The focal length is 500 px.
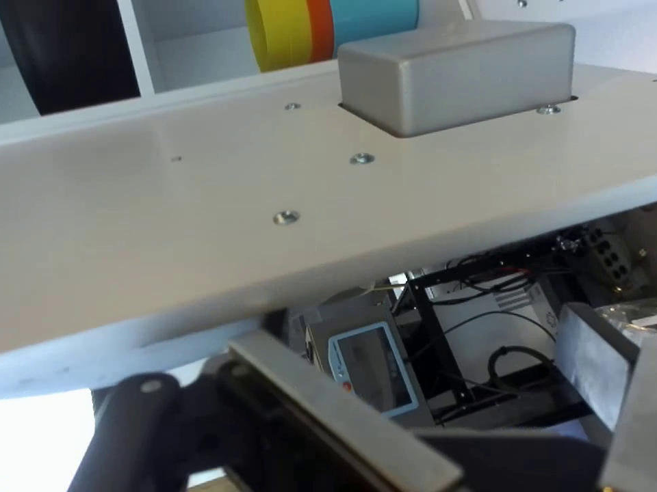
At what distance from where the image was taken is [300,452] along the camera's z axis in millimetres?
89

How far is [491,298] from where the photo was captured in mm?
2100

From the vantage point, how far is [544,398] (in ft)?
6.08

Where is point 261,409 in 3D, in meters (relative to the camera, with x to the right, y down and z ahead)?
(-0.013, 0.032, 0.097)

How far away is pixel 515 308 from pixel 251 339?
6.948 feet

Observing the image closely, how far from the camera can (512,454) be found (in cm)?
8.9

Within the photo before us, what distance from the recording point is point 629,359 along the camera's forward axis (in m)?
0.12

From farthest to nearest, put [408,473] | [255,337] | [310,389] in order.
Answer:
[255,337] > [310,389] > [408,473]

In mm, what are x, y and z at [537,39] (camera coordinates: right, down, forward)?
(84, -83, 202)

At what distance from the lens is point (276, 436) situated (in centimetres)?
9.4

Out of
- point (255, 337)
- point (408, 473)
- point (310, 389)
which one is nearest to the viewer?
point (408, 473)

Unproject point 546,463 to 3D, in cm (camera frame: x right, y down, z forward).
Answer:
(3.8, 3.8, 8.7)

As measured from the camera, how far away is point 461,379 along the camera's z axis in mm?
1850

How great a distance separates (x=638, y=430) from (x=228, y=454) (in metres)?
0.08

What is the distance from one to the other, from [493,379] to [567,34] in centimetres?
185.0

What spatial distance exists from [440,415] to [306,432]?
74.17 inches

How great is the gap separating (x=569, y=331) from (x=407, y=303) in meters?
1.97

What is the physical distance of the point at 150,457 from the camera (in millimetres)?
83

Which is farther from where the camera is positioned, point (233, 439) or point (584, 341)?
point (584, 341)

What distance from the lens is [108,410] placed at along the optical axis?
0.306ft

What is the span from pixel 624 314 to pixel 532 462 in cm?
214.8

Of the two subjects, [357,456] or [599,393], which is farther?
[599,393]

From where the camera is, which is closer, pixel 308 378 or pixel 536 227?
pixel 308 378
